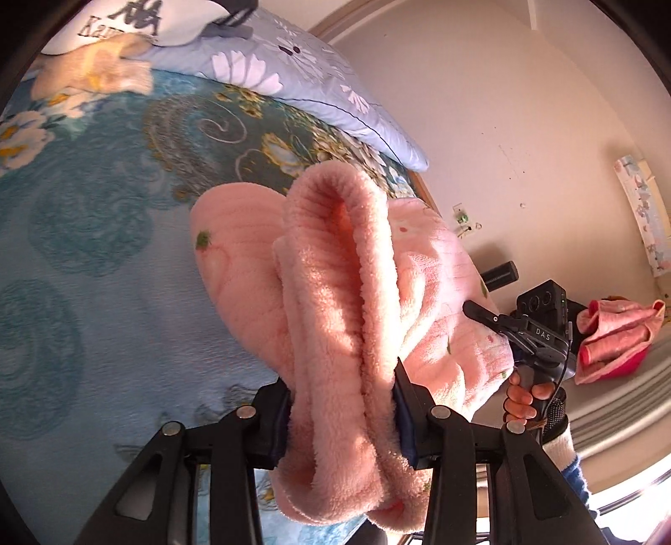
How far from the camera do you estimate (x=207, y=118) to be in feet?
0.78

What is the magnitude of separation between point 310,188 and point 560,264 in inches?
86.39

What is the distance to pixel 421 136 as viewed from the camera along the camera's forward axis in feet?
6.10

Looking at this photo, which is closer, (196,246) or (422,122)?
(196,246)

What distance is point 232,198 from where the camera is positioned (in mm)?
124

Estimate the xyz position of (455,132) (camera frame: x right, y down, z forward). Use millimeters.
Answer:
(976, -1374, 1694)

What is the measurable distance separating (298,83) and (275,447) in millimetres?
553

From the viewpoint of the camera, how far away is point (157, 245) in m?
0.16

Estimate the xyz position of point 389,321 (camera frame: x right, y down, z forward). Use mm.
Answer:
(19, 10, 96)

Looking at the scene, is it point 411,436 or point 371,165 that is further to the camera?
point 371,165

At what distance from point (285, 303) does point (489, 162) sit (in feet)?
7.26

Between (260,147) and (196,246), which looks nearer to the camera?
(196,246)

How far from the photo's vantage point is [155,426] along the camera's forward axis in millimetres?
120

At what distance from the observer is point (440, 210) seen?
1906 millimetres

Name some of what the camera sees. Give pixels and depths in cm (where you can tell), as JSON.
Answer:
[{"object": "lilac daisy-print quilt", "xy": [294, 71]}, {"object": "pink fleece garment", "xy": [336, 294], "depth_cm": 9.7}, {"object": "teal floral blanket", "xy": [105, 252]}]

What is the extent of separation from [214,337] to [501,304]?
2.13m

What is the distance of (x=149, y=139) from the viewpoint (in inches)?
6.76

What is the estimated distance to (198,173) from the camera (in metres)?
0.21
